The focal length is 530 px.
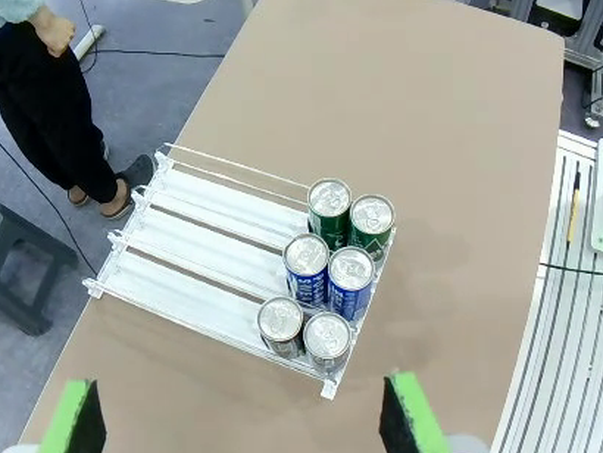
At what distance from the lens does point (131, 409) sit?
0.66 meters

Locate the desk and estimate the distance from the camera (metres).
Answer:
(418, 86), 0.864 metres

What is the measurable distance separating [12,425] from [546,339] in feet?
5.17

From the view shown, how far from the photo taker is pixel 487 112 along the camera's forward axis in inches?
32.95

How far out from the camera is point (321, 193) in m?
0.62

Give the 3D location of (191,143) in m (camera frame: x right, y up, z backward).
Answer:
(-0.176, 0.135, -0.836)

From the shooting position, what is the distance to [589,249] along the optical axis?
871mm

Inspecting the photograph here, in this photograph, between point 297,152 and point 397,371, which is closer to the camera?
point 397,371

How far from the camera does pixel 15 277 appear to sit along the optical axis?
5.576 feet

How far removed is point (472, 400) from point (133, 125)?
68.91 inches

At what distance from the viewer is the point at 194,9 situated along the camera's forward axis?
7.399 feet

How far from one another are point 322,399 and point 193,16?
6.667 feet

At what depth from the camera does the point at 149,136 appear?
1.98 m

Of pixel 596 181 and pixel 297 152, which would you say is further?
pixel 596 181

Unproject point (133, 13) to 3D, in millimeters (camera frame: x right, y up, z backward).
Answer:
(-775, 1005, -2267)

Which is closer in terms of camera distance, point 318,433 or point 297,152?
point 318,433

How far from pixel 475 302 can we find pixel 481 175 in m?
0.20

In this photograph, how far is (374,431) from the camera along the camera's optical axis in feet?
2.09
